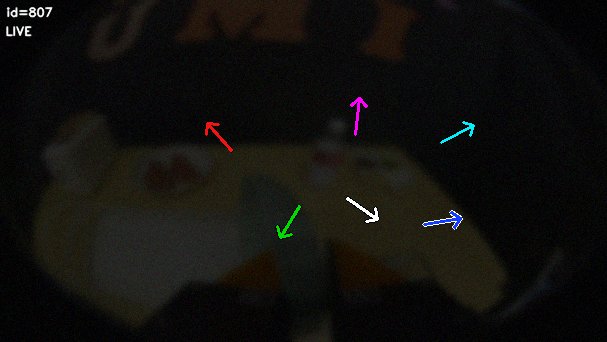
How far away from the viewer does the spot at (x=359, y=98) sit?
The distance between the camera and the spot at (x=359, y=98) comes out to 584 millimeters.
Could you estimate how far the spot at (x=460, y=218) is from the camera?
The camera is separated from the spot at (x=460, y=218) by 451 millimeters.
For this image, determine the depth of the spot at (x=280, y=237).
The camera sees the spot at (x=280, y=237) at a depth of 99 millimeters.
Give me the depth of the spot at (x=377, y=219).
Seen from the camera, the spot at (x=377, y=219) lies at a depth of 414 millimeters.
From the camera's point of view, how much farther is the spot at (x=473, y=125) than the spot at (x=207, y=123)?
The front-to-back separation from the spot at (x=207, y=123) back to the spot at (x=473, y=125) is 99 millimeters.
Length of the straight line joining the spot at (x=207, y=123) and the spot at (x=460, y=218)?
The distance of the spot at (x=207, y=123) from the spot at (x=460, y=218) is about 770 millimeters.
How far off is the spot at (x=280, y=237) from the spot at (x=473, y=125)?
The spot at (x=473, y=125) and the spot at (x=280, y=237) are 946 millimeters apart.
